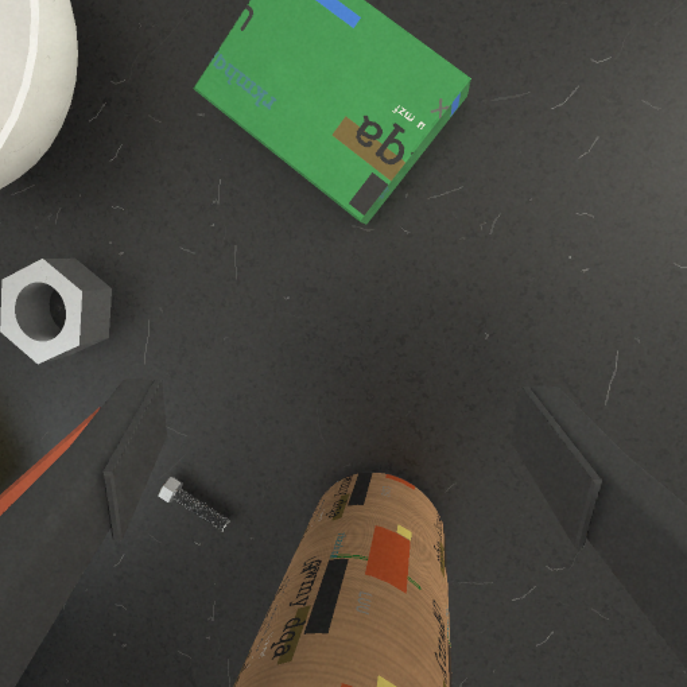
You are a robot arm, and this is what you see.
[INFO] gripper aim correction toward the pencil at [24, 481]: Left: 13.9 cm; down: 8.5 cm
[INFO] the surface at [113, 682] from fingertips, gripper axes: Left: 10.3 cm; down: 18.3 cm; forward: 4.9 cm
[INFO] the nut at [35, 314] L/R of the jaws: Left
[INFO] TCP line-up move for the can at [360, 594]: Right: 0.4 cm; down: 3.9 cm
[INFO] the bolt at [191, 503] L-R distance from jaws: Left: 5.9 cm
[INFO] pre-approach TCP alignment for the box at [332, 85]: Left: 0.1 cm; up: 8.2 cm
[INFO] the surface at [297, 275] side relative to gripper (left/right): Left
